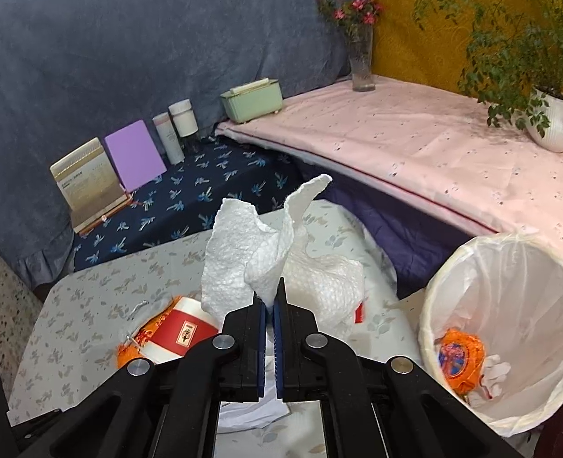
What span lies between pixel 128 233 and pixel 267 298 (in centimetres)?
64.8

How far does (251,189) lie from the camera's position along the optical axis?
0.787 m

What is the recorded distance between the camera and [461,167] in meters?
0.424

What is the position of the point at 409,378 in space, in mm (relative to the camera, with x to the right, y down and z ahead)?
(36, 41, 61)

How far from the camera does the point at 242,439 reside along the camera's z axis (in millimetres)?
211

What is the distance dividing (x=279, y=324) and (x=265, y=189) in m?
0.747

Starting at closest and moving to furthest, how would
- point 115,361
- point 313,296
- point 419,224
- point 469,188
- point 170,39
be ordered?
point 313,296
point 115,361
point 469,188
point 419,224
point 170,39

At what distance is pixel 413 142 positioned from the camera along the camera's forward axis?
1.752ft

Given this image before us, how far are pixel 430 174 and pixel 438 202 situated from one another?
0.180 ft

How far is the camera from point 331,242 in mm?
407

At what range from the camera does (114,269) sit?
1.561ft

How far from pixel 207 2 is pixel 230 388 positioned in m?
1.084

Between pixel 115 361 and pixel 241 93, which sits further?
pixel 241 93

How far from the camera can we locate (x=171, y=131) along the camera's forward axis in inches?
34.83

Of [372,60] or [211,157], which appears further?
[372,60]

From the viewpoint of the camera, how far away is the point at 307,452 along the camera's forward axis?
190mm

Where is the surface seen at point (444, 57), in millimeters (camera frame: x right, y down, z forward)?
(612, -621, 725)
